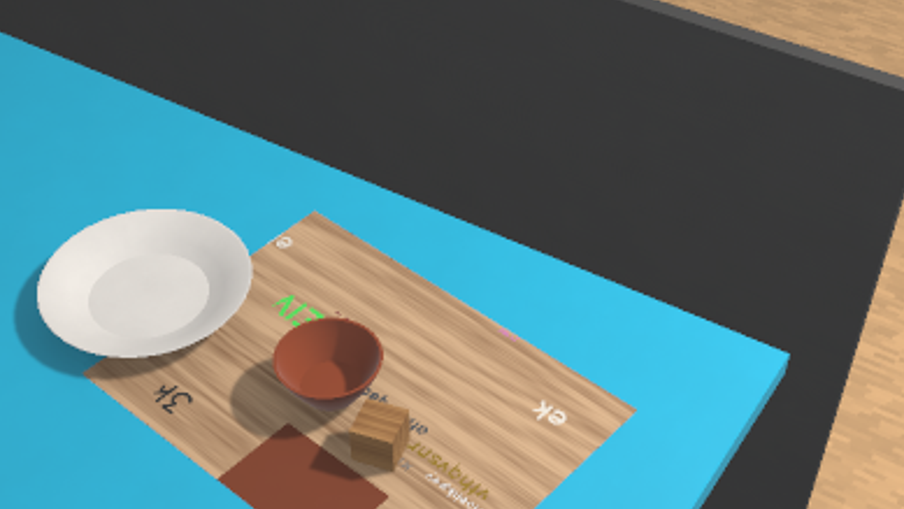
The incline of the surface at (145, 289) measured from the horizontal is 0 deg.
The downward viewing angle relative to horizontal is 43 deg.
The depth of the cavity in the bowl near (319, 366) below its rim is 0.03 m.
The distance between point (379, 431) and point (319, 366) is 0.12 m.
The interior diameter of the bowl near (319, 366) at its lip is 0.09 m.
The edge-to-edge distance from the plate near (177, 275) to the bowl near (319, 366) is 0.07 m.
